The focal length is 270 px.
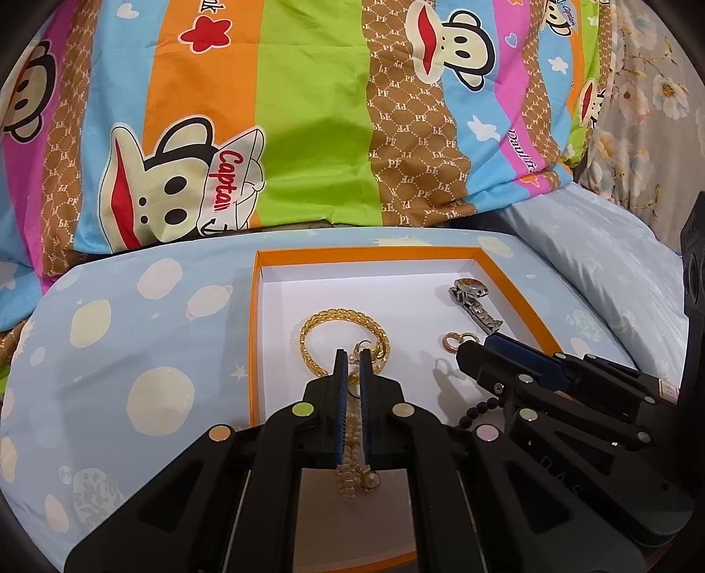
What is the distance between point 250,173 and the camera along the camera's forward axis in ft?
0.919

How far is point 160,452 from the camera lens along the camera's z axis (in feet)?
0.332

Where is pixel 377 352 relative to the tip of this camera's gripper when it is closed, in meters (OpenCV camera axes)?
(0.017, 0.009, 0.044)

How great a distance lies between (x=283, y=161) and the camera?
286 mm

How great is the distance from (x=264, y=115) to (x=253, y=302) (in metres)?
0.225

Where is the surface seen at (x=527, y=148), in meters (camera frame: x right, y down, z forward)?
(0.356, -0.280, 0.413)

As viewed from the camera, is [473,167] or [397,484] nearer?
[397,484]

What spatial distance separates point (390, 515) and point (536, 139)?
672mm

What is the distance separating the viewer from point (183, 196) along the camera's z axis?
246 millimetres

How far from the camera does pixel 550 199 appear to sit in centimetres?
39.6

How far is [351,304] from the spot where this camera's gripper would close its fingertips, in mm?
78

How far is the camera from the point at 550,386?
10.6 cm

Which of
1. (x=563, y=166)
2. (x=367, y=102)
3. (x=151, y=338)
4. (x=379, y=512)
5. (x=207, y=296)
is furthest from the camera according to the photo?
(x=563, y=166)

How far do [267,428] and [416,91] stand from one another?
1.439ft

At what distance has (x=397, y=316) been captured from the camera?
204mm

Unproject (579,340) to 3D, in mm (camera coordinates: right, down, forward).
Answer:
(233, 56, 202)

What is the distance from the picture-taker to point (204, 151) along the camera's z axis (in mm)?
240

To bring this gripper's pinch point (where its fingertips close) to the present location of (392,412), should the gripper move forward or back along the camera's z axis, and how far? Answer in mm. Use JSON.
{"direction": "back", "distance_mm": 54}

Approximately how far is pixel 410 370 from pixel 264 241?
182 millimetres

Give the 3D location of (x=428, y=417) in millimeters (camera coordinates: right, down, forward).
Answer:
(23, 40, 73)

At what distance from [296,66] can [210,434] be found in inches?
14.42

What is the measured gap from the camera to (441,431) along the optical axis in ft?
0.218

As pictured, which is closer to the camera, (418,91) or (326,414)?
(326,414)

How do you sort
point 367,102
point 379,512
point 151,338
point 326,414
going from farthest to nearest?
point 367,102
point 151,338
point 379,512
point 326,414

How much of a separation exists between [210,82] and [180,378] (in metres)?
0.305

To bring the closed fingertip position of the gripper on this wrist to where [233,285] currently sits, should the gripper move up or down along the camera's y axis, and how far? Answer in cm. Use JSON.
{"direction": "up", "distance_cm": 3.5}

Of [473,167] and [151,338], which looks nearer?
[151,338]
